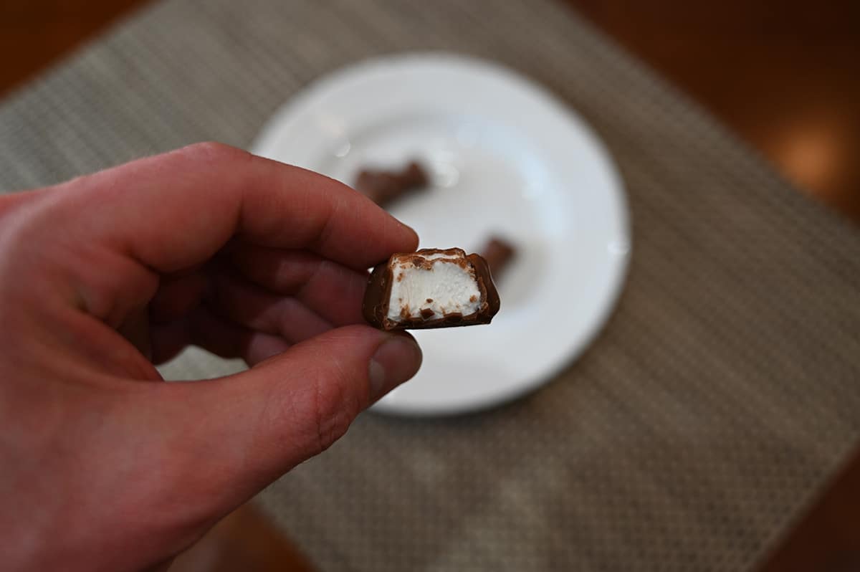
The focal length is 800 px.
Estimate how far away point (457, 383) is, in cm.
22.3
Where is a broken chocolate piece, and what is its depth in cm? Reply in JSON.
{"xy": [431, 289], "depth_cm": 15.3}
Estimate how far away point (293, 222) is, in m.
0.16
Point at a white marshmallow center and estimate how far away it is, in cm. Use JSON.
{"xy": [433, 289], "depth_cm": 15.4}
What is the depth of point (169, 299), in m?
0.18
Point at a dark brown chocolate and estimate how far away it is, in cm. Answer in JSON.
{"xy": [426, 319], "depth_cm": 15.1}
